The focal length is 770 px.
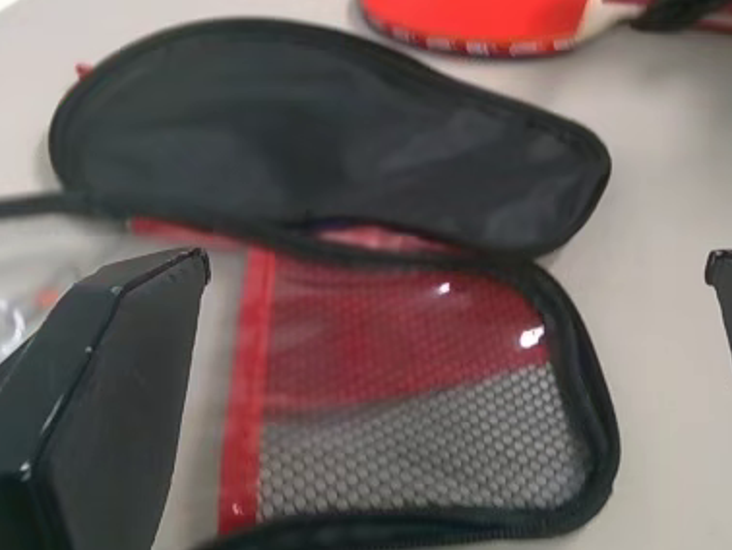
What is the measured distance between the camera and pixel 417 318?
278 mm

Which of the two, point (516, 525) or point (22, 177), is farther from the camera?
point (22, 177)

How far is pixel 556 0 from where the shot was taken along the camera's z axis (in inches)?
17.30

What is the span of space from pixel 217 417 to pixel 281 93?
0.199 meters

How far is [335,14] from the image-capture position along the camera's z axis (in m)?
0.470

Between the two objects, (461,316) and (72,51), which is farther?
(72,51)

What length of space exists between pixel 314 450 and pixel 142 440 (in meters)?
0.165

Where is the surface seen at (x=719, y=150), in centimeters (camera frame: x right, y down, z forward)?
(16.5, -5.8, 34.4)

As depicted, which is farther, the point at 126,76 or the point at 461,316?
the point at 126,76

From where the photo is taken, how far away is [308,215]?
323 millimetres

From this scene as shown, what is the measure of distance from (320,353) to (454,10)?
0.866 feet

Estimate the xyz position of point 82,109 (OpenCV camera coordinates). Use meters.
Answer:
(-0.150, -0.087, 0.397)

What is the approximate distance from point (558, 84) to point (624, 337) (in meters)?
0.176

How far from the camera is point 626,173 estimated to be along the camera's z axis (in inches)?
13.37

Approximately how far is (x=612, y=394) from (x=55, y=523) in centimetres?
22.2

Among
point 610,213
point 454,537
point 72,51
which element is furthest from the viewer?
point 72,51

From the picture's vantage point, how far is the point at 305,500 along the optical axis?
0.228 m

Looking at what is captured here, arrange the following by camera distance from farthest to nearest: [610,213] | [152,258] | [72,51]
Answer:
1. [72,51]
2. [610,213]
3. [152,258]

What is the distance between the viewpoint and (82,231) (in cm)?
33.1

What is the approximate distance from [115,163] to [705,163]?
27.8 centimetres

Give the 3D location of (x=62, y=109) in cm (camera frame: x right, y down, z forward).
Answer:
(-15.9, -8.7, 39.6)

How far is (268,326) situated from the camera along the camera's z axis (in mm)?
278

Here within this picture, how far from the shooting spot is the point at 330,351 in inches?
10.65
